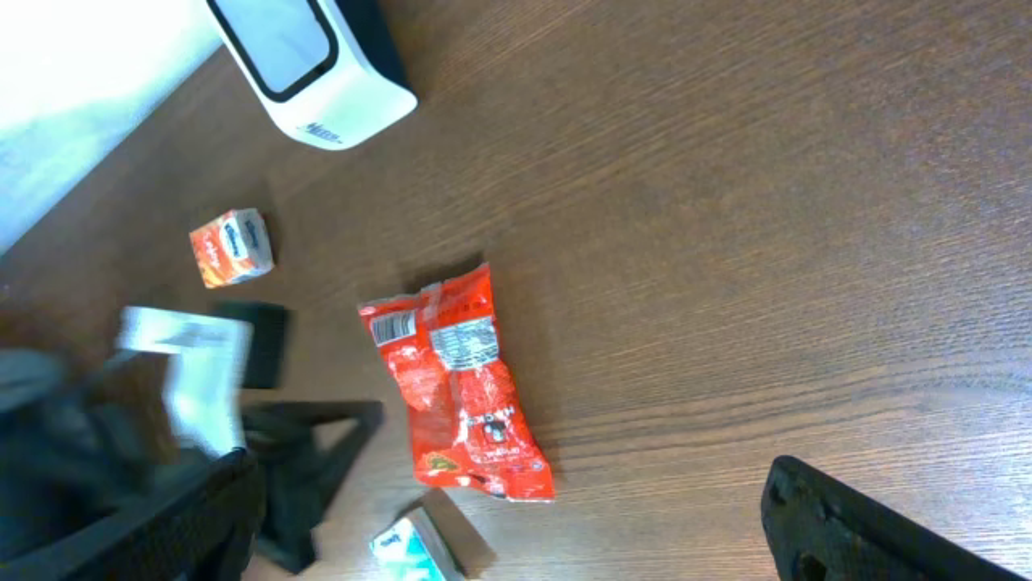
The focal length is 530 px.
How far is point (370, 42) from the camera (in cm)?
33.7
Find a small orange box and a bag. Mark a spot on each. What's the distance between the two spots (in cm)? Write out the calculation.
Small orange box: at (231, 239), depth ~ 44.4 cm
Bag: at (431, 328), depth ~ 35.2 cm
Difference in the image plane ~ 19.7 cm
Depth difference = 44.4 - 35.2 = 9.2 cm
Distance = sqrt(difference in the image plane**2 + depth difference**2) = sqrt(19.7**2 + 9.2**2) = 21.7 cm
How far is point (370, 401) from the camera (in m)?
0.44
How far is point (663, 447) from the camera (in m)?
0.33
